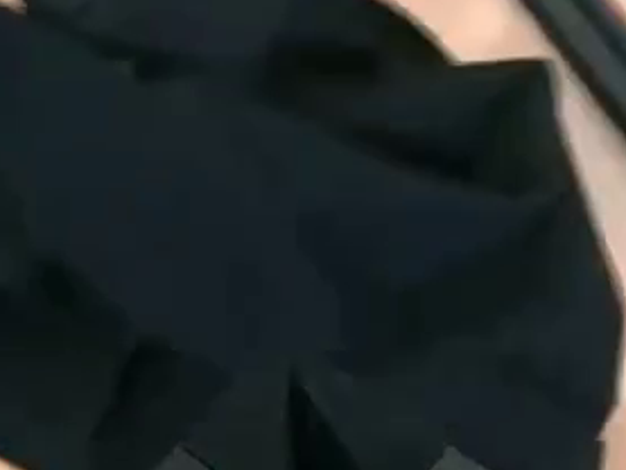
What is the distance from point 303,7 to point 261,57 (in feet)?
0.095

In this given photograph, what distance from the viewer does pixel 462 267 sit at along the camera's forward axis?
0.260 meters

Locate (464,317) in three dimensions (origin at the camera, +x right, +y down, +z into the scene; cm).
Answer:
(5.2, 2.9, 26.7)

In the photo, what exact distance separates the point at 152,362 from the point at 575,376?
155 millimetres

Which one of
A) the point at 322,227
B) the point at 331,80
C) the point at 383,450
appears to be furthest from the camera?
the point at 331,80

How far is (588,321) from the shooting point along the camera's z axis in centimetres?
26.5

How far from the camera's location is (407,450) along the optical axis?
0.074 metres

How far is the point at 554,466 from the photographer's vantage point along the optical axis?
269mm

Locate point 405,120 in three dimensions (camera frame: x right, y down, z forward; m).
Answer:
(0.032, -0.041, 0.270)

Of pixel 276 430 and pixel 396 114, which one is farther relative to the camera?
pixel 396 114

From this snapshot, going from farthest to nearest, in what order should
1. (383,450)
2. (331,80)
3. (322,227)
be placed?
1. (331,80)
2. (322,227)
3. (383,450)

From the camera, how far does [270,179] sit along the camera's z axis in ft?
0.840

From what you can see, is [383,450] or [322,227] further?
[322,227]

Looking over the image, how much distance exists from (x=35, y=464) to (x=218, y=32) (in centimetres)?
19.2

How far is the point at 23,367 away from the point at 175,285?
9.2 cm

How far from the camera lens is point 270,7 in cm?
29.1

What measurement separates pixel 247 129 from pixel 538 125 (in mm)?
102

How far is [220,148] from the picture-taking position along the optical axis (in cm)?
25.8

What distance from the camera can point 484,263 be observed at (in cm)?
26.1

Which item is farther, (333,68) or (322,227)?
(333,68)

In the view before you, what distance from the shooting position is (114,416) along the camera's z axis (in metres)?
0.285

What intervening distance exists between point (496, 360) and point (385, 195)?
7.3cm

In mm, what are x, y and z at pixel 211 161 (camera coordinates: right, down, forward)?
(-36, -26, 257)
